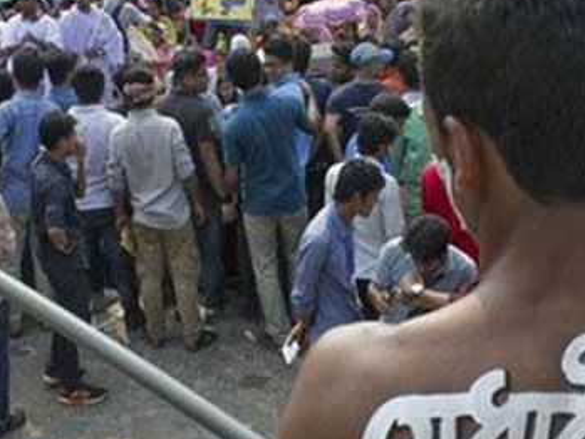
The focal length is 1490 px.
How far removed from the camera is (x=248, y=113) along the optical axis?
8.11 meters

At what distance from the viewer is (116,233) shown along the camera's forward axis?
28.5 feet

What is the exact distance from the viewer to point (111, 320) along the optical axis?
9.27 metres

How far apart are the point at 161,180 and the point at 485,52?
21.4 ft

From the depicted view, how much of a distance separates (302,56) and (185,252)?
1.68 metres

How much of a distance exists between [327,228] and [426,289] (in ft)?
3.05

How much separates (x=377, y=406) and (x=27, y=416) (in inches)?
250

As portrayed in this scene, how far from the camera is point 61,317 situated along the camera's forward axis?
3.22 meters

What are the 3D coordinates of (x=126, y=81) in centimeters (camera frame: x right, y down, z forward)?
(-88, -73, 801)

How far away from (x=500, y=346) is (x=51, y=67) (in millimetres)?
7768

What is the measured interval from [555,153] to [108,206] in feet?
22.7

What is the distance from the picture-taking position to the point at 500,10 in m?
1.73

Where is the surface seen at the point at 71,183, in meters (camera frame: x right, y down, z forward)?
(-1.16, -0.19, 7.95)

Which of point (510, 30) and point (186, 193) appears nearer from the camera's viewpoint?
point (510, 30)

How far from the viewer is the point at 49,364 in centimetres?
819

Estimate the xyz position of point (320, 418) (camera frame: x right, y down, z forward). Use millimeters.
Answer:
(36, 250, 1870)

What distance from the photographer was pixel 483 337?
1.81m

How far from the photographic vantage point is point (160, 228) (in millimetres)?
8319

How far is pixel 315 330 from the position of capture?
24.1ft
